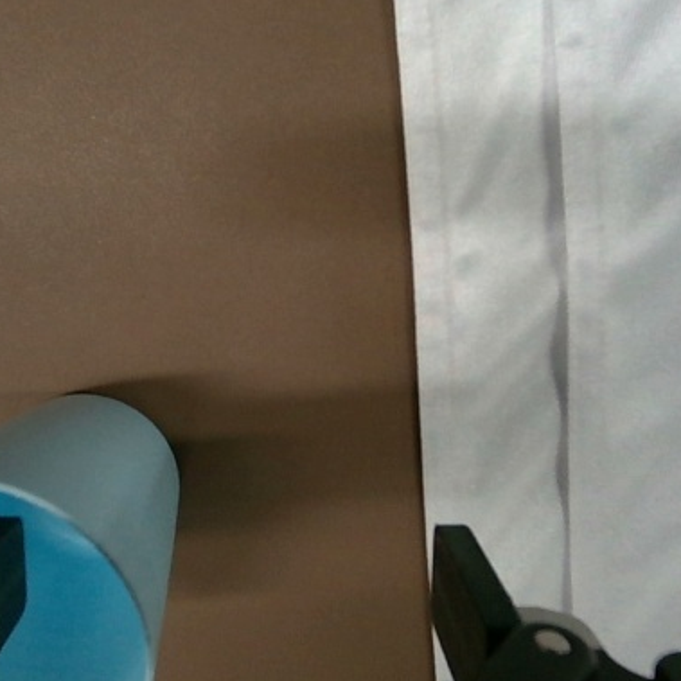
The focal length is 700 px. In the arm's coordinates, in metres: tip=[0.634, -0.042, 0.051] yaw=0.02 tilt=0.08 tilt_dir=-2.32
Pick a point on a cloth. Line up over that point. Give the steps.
Cloth: at (620, 22)
Where the gripper would land: (250, 464)
Gap right in the image ≈ 0.104 m
Gap up in the image ≈ 0.128 m
Image right, in the arm's axes = (cos(yaw), sin(yaw)) = (cos(0.02), sin(0.02)) = (1.000, 0.020)
Image up, in the arm's axes = (-sin(yaw), cos(yaw)) = (-0.020, 1.000)
Move = gap right × image right + gap up × image up = 0.104 × (1.000, 0.020) + 0.128 × (-0.020, 1.000) = (0.101, 0.130) m
New position = tip + move = (0.634, -0.042) + (0.101, 0.130) = (0.735, 0.088) m
Length of the move = √(0.101² + 0.130²) = 0.165 m
Lined up to begin with (within 0.02 m)? 0.165 ≥ 0.02, so no
